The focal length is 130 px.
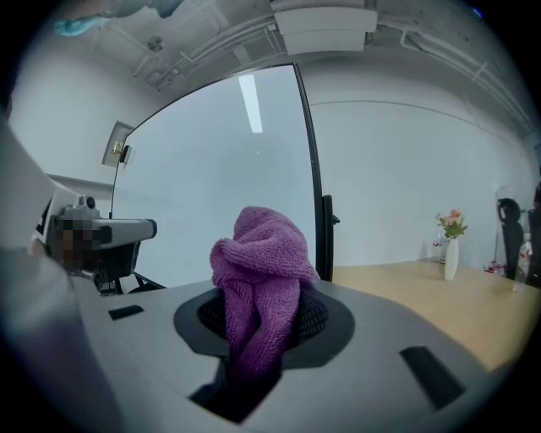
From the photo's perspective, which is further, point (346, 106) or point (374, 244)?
point (346, 106)

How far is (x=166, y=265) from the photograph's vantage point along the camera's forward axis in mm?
384

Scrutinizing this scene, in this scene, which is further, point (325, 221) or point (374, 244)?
point (374, 244)

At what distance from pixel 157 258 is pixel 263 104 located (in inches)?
26.84

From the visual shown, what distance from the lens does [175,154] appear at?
1.350 feet

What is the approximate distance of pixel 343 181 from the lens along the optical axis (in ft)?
2.737

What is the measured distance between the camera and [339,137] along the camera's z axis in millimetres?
853

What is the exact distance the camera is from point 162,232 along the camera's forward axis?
1.308ft

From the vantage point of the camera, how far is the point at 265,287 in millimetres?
63

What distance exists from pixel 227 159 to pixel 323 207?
299 mm

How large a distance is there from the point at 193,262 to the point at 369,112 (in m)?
1.578

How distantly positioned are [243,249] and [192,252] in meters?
0.390

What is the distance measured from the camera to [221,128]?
37.3 cm

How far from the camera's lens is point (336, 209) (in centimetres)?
83.8

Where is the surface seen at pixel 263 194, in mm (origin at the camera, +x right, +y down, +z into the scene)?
(-9, -44, 326)

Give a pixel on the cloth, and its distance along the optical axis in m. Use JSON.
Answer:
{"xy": [258, 280], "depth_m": 0.064}

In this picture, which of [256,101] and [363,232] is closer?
[256,101]

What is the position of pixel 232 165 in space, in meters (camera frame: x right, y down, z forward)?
(-0.101, -0.136, 0.354)
